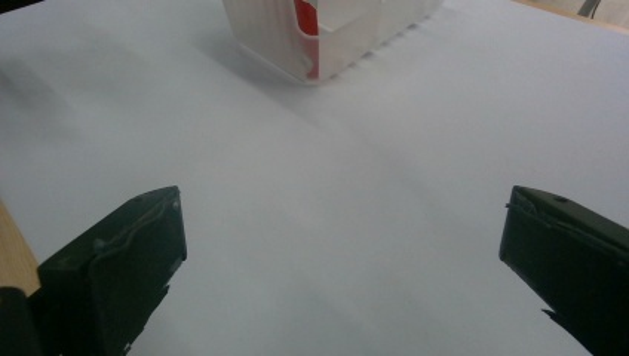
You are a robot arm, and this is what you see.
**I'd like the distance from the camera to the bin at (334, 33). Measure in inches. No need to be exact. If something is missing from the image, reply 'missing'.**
~10 inches

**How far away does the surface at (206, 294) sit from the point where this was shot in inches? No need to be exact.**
~7 inches

